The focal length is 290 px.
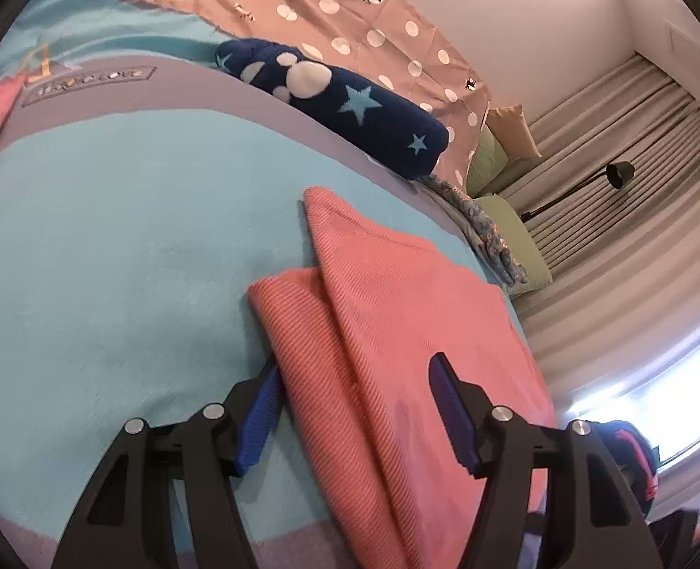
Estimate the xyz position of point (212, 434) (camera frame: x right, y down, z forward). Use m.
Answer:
(-0.038, 0.041, 0.065)

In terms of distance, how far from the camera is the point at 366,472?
0.091 m

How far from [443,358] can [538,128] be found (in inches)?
75.79

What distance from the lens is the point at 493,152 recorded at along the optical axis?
1244mm

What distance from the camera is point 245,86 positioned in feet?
0.798

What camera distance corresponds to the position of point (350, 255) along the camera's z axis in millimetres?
170

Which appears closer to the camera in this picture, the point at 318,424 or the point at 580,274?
the point at 318,424

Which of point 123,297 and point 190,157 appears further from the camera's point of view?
point 190,157

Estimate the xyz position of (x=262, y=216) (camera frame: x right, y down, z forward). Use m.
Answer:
(-0.048, -0.037, 0.150)

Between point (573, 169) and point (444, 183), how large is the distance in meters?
1.316

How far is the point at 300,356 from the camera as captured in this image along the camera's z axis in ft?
0.345

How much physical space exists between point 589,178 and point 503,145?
53.1 cm

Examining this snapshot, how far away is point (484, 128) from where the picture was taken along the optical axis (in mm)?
1152

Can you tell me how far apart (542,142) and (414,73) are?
101.6 cm

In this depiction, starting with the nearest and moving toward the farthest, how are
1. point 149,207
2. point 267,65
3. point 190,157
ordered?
point 149,207 < point 190,157 < point 267,65

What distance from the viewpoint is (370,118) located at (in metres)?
0.325

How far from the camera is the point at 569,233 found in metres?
1.130

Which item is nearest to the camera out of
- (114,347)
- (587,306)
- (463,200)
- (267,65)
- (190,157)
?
(114,347)

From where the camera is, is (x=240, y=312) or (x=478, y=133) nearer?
(x=240, y=312)

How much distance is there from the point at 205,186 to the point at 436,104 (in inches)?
42.66

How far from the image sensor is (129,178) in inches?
4.41

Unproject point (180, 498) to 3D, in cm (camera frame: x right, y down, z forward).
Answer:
(-5.7, 7.2, 6.4)

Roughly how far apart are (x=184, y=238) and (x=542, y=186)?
173.3 cm
